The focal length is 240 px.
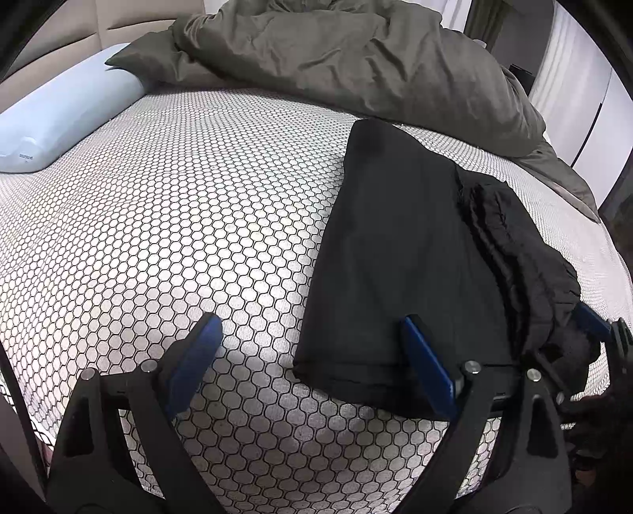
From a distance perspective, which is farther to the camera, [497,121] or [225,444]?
[497,121]

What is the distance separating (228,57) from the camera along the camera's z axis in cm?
40.9

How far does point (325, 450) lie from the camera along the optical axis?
11.4 centimetres

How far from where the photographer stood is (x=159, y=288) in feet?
0.525

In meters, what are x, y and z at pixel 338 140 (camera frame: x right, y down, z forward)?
(0.041, -0.174, 0.350)

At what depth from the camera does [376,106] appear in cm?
43.2

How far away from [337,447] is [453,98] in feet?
1.992

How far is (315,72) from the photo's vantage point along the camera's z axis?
423 millimetres

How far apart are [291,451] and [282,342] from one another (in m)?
0.075

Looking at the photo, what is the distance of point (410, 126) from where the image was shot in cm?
44.1

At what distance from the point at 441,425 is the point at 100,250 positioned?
321mm

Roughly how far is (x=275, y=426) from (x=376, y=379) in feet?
0.220

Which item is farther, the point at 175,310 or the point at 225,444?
the point at 175,310

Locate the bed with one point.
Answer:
[158,237]

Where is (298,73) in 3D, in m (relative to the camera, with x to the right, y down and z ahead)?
(-0.028, -0.386, 0.421)

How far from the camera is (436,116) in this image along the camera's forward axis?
1.359 feet

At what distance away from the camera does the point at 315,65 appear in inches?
16.58

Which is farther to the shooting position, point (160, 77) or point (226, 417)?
point (160, 77)
